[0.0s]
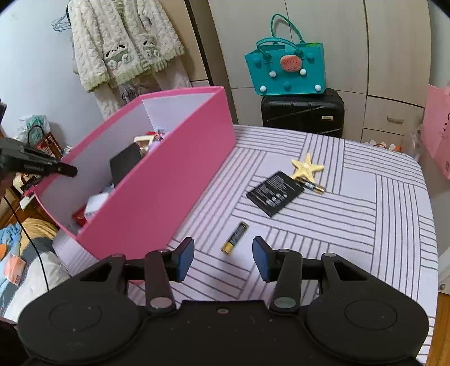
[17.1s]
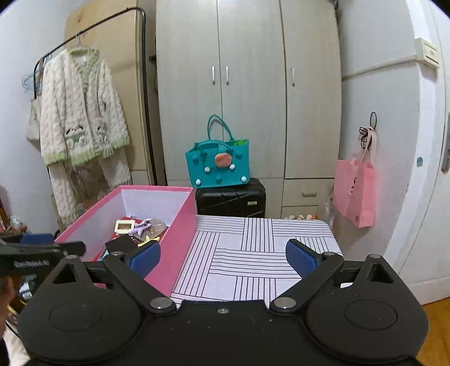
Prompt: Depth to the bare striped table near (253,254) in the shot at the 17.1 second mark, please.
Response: The distance between the camera and the bare striped table near (253,254) in the shot at the 17.1 second mark comes out to 436 mm.

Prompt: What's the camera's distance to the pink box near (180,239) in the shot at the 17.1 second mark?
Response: The image puts the pink box near (180,239) in the shot at the 17.1 second mark at a depth of 388 mm.

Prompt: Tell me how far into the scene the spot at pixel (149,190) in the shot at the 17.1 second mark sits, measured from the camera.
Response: Looking through the camera, the spot at pixel (149,190) in the shot at the 17.1 second mark is about 498 mm away.

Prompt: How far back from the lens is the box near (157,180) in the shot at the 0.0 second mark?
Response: Looking through the camera, the box near (157,180) in the shot at the 0.0 second mark is about 219 mm away.

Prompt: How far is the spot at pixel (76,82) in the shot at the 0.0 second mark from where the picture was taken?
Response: Measured from the camera, the spot at pixel (76,82) in the shot at the 0.0 second mark is 1091 mm away.

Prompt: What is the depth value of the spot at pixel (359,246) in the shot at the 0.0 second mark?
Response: The image puts the spot at pixel (359,246) in the shot at the 0.0 second mark at a depth of 196 mm.

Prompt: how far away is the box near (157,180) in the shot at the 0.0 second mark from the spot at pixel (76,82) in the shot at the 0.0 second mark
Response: The vector from the spot at pixel (76,82) in the shot at the 0.0 second mark to the box near (157,180) in the shot at the 0.0 second mark has a length of 1548 mm.

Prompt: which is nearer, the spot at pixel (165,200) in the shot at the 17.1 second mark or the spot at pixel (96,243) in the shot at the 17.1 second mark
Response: Of the two, the spot at pixel (165,200) in the shot at the 17.1 second mark and the spot at pixel (96,243) in the shot at the 17.1 second mark, the one nearest the camera is the spot at pixel (96,243) in the shot at the 17.1 second mark.

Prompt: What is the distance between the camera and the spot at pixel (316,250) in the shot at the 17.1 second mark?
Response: The range from the camera to the spot at pixel (316,250) in the shot at the 17.1 second mark is 428 mm.

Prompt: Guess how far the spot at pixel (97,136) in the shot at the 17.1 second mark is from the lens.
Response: The range from the camera to the spot at pixel (97,136) in the shot at the 17.1 second mark is 1014 mm.

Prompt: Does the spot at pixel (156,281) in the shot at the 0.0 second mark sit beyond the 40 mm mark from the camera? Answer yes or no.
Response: Yes.

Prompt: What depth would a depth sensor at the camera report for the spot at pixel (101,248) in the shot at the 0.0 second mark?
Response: The spot at pixel (101,248) in the shot at the 0.0 second mark lies at roughly 164 mm from the camera.

